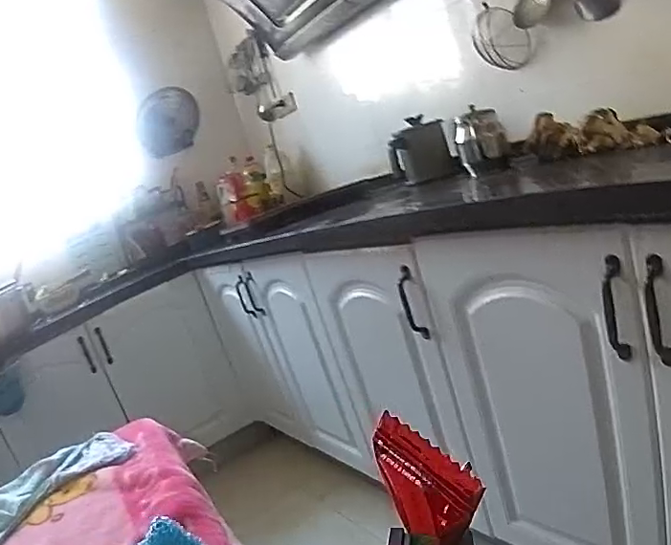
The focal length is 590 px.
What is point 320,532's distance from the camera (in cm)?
141.4

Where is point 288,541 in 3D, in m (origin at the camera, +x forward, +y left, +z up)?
(1.427, 0.139, -0.696)

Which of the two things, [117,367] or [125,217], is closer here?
[117,367]

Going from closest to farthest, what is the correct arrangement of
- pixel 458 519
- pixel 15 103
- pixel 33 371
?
1. pixel 458 519
2. pixel 33 371
3. pixel 15 103

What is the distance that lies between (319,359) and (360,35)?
102.6 centimetres

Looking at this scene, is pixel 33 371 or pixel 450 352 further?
pixel 33 371

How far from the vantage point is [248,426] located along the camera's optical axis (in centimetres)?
206.6

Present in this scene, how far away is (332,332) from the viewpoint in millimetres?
1280

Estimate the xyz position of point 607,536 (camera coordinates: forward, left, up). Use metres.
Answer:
(0.741, -0.403, -0.385)

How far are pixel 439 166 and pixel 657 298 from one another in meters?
0.997

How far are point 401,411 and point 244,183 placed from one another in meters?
1.380

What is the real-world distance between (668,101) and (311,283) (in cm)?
83.5

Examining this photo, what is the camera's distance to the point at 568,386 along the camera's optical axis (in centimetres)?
72.3

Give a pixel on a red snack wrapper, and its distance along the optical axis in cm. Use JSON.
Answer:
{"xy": [425, 490], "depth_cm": 10.4}

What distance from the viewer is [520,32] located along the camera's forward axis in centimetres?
121.9

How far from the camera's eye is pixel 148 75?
2466 mm

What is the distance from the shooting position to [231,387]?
204.1 cm

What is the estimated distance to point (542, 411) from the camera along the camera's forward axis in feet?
2.576
